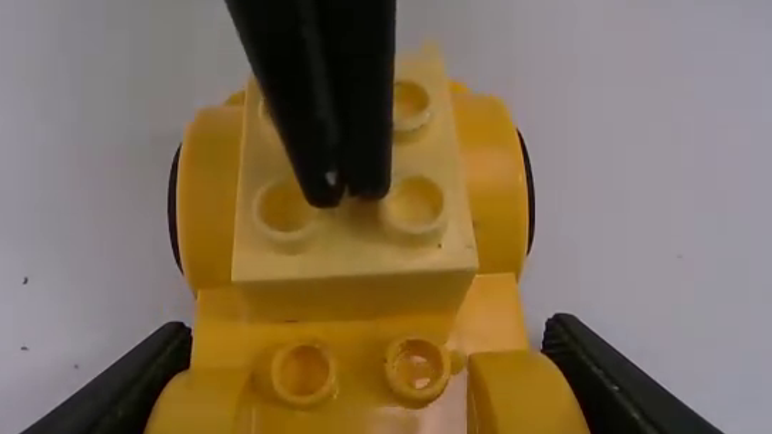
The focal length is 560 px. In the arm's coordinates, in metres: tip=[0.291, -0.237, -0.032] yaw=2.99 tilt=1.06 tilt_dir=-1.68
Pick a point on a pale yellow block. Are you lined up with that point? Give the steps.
Pale yellow block: at (354, 256)
Spot straight below the gripper: (368, 350)
Offset right in the picture ≈ 0.000 m
Offset up in the picture ≈ 0.004 m
Picture right, in the arm's axes = (cos(yaw), sin(yaw)) = (cos(2.99), sin(2.99)) = (-0.989, 0.151)
Picture up, in the arm's axes = (-sin(yaw), cos(yaw)) = (-0.151, -0.989)
Move = offset right × picture right + offset up × picture up = 0.000 × (-0.989, 0.151) + 0.004 × (-0.151, -0.989) = (-0.001, -0.004) m
Target = tip + move = (0.291, -0.237) + (-0.001, -0.004) = (0.290, -0.241) m
Length of the move = √((-0.001)² + (-0.004)²) = 0.004 m
Lined up (within 0.02 m)? 0.004 < 0.02, so yes
